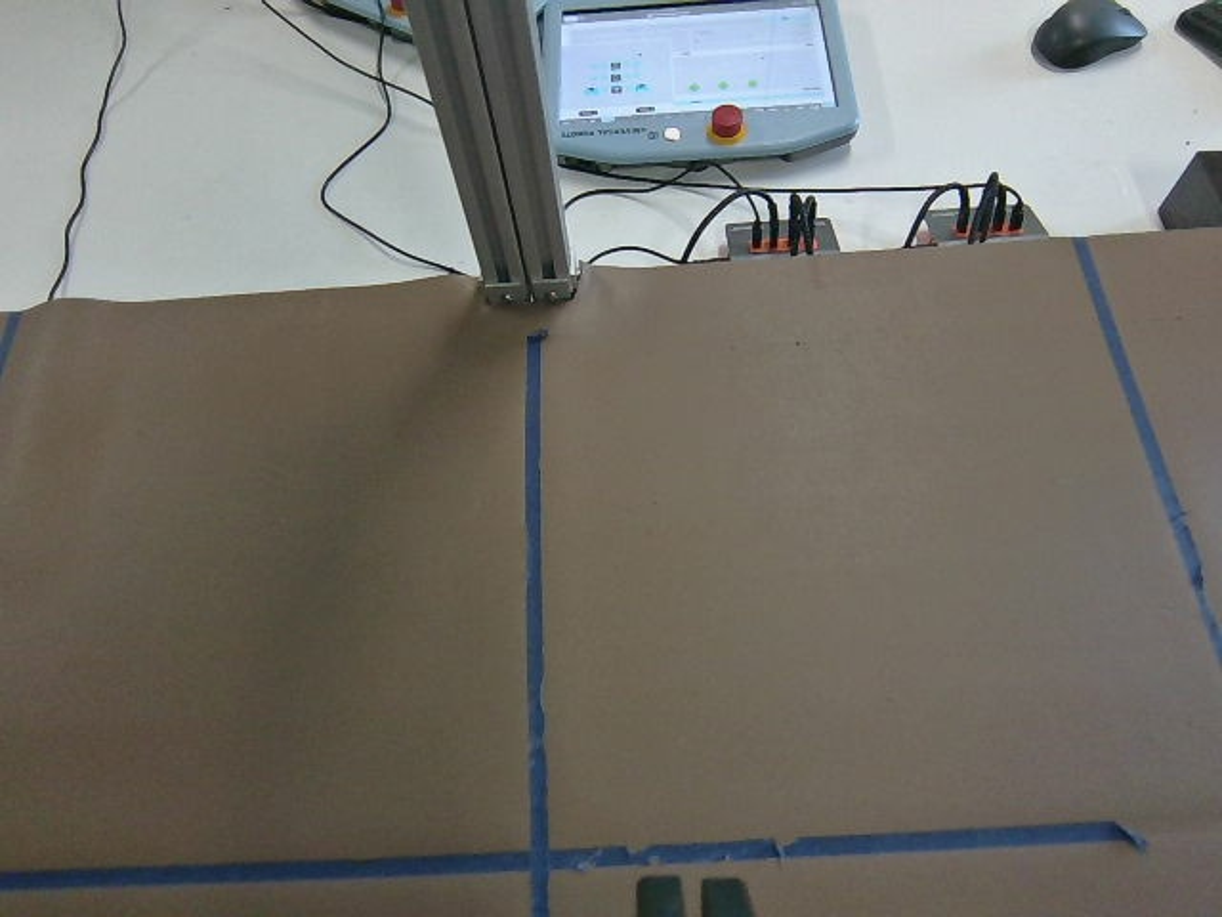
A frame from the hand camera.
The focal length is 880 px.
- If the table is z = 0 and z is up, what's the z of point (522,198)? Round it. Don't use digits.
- eleven centimetres
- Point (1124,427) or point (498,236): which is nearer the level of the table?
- point (1124,427)
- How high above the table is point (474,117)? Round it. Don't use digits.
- seventeen centimetres
